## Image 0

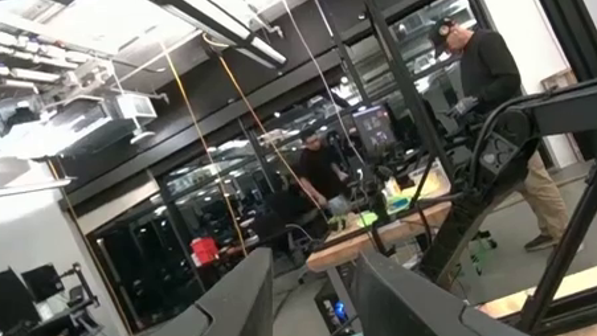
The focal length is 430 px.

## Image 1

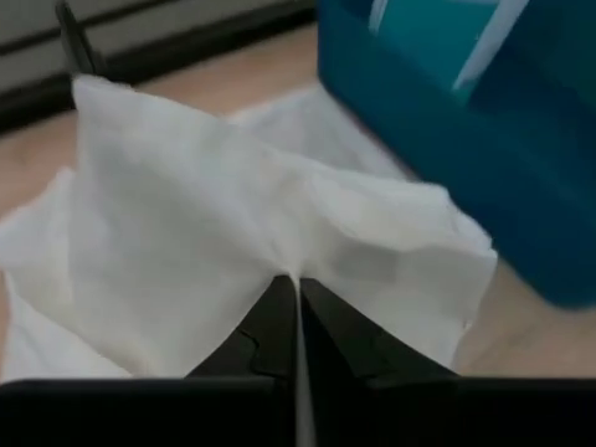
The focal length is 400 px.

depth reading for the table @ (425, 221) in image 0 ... 1.92 m
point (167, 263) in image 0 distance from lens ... 5.08 m
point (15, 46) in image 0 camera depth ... 3.26 m
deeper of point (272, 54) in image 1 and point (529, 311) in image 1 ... point (272, 54) in image 1
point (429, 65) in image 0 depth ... 3.83 m
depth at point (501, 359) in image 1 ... 0.22 m
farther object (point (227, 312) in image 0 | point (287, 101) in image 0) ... point (287, 101) in image 0
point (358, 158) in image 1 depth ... 0.28 m
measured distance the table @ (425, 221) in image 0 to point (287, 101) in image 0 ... 3.15 m
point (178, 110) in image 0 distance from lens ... 5.09 m
